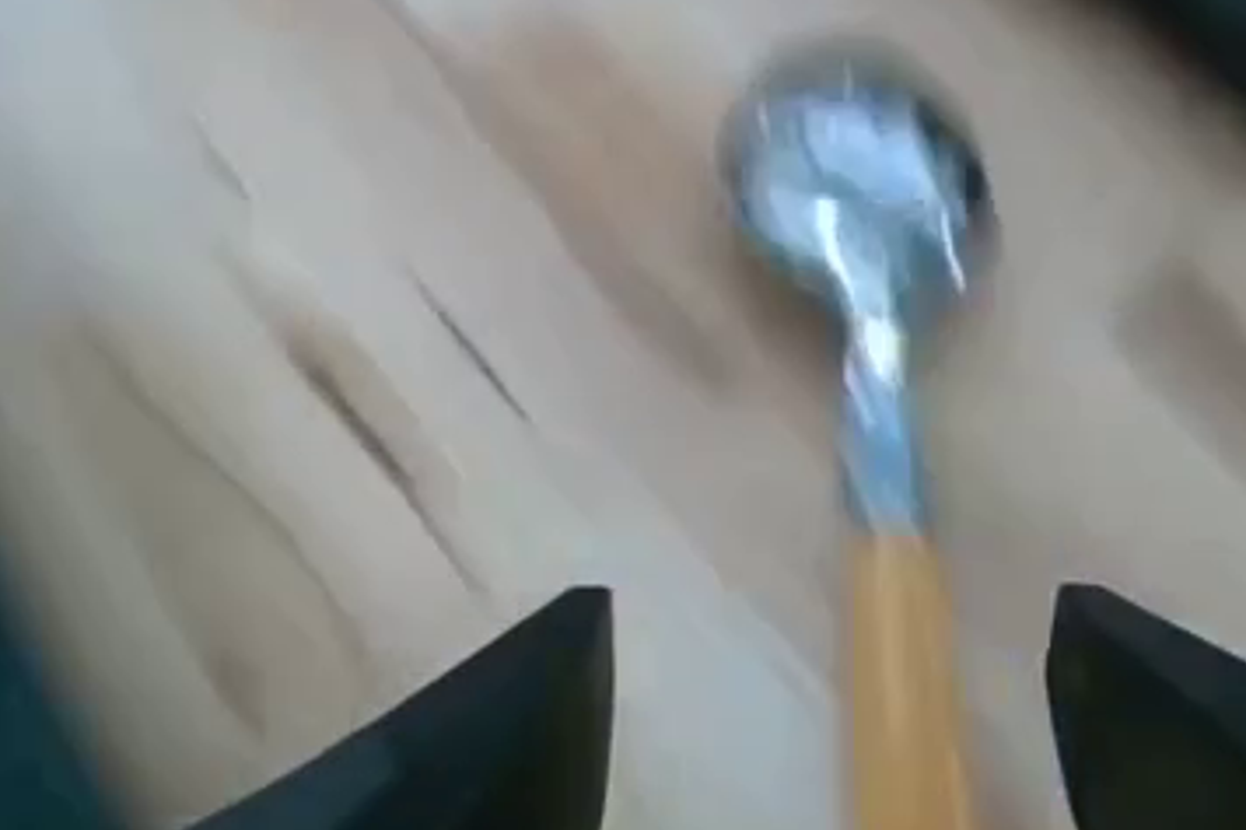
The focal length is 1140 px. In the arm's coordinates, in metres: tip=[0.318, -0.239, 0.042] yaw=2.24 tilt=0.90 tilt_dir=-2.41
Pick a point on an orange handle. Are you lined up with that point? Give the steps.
Orange handle: at (908, 754)
Spot straight below the gripper: (833, 786)
Offset right in the image ≈ 0.010 m
Offset up in the image ≈ 0.003 m
Image right, in the arm's axes = (cos(yaw), sin(yaw)) = (cos(2.24), sin(2.24)) = (-0.620, 0.784)
Image up, in the arm's axes = (-sin(yaw), cos(yaw)) = (-0.784, -0.620)
Move = offset right × image right + offset up × image up = 0.010 × (-0.620, 0.784) + 0.003 × (-0.784, -0.620) = (-0.009, 0.006) m
Target = tip + move = (0.318, -0.239) + (-0.009, 0.006) = (0.309, -0.233) m
Length of the move = √((-0.009)² + 0.006²) = 0.011 m
Lined up (within 0.02 m)? 0.011 < 0.02, so yes
